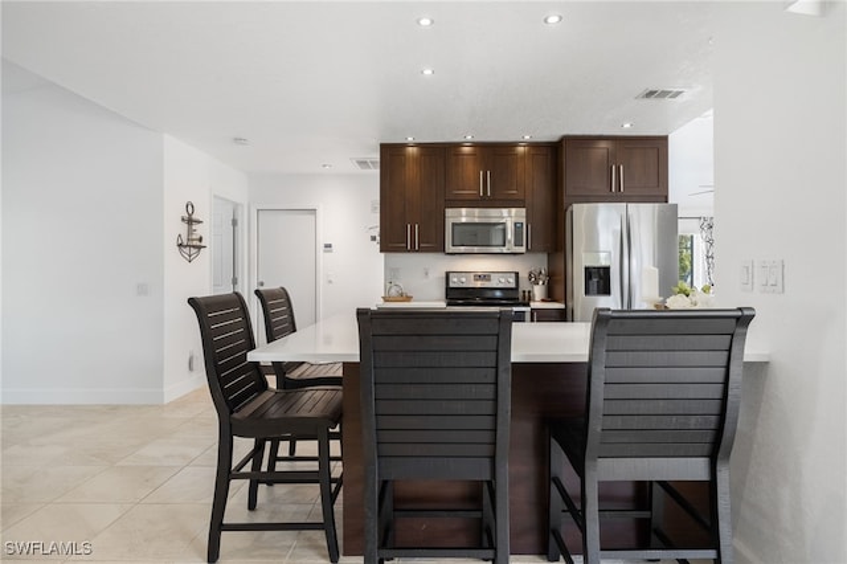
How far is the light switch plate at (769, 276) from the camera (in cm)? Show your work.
Edge pixels: (770, 259), (770, 294)
Actual span ≈ 11.3 cm
Apparent span = 294 - 259 = 35 px
Focal length ≈ 500 px
Distance from the camera = focal length · actual span / apparent span = 500 · 11.3 / 35 = 161.4 cm
